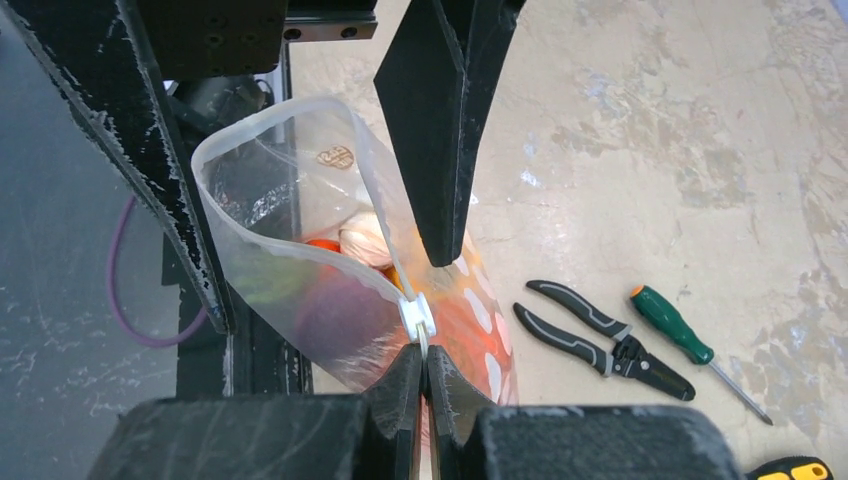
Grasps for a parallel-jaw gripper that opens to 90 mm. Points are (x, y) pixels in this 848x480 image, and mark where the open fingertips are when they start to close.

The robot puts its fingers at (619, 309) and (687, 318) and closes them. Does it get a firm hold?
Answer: Yes

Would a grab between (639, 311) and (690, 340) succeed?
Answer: No

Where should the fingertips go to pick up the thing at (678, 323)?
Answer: [[646, 343], [681, 309]]

